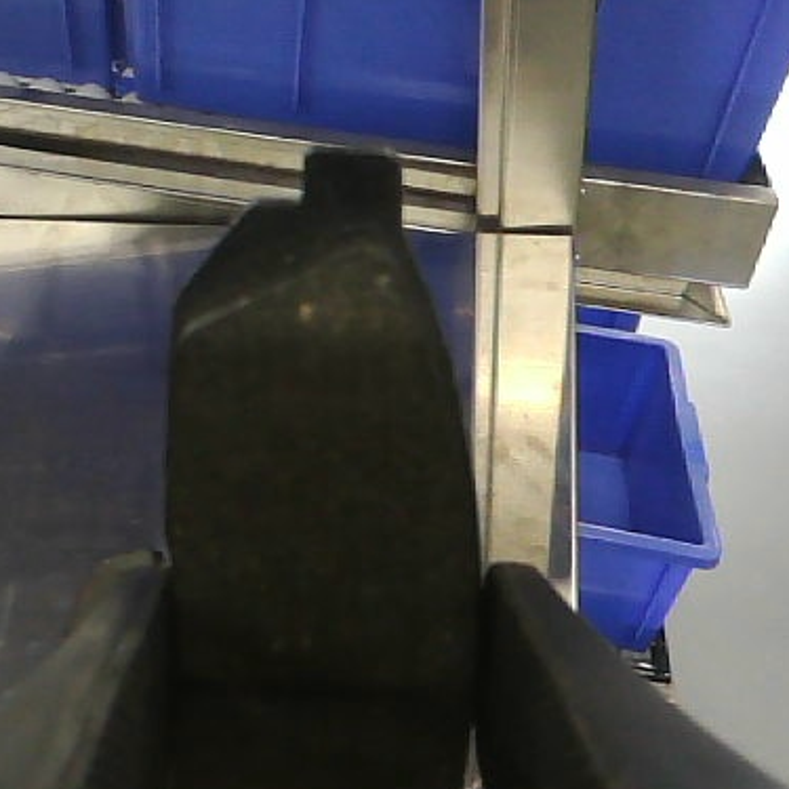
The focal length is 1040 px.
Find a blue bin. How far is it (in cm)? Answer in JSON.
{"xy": [644, 552], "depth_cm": 110.4}
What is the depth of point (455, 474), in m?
0.109
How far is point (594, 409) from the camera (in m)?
1.373
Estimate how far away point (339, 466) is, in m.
0.108
